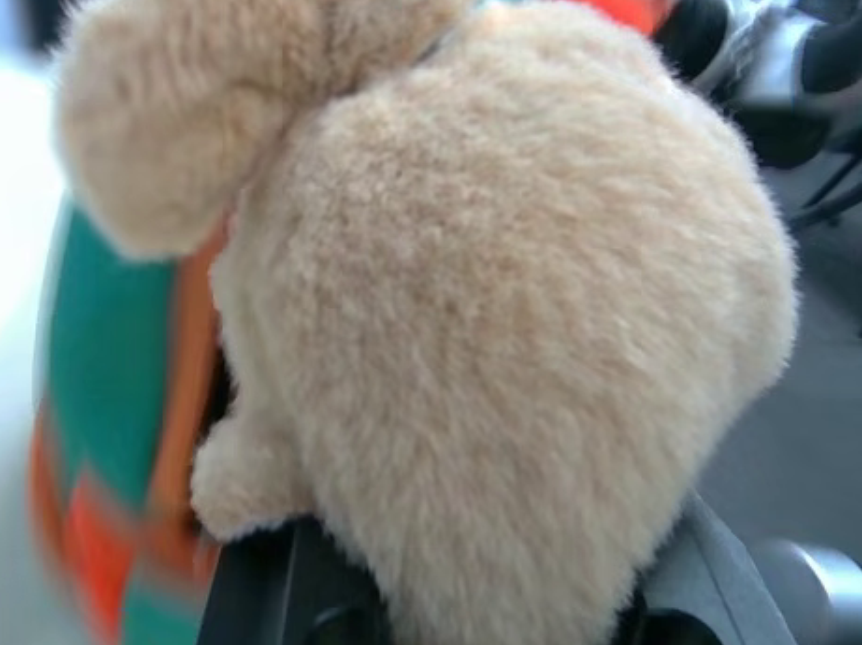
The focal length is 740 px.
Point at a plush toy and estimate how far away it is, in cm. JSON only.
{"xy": [503, 268], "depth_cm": 6.0}
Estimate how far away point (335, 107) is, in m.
0.069
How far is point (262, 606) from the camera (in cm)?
6.1
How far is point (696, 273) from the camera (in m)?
0.062
